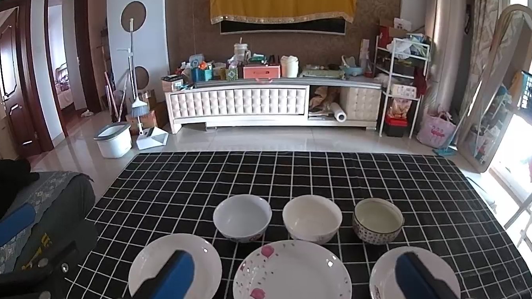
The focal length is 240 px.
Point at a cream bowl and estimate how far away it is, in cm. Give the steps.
Position in the image: (312, 219)
Endpoints: (282, 212), (340, 224)
Span in pixels = √((340 - 282)² + (224 - 212)²) = 59 px
Real span ≈ 11.2 cm
Distance from the camera = focal length · real span / span in pixels = 240 · 11.2 / 59 = 45.6 cm
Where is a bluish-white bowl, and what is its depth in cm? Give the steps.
Position in the image: (242, 217)
Endpoints: (218, 205), (266, 229)
Span in pixels = √((266 - 218)² + (229 - 205)²) = 54 px
Real span ≈ 10.7 cm
Distance from the camera = focal length · real span / span in pixels = 240 · 10.7 / 54 = 47.6 cm
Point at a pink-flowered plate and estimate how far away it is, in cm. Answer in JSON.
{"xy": [292, 288], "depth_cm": 37.2}
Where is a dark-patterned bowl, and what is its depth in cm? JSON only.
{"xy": [377, 221], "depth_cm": 44.2}
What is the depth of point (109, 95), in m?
1.710
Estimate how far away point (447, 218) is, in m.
0.513
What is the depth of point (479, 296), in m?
0.330
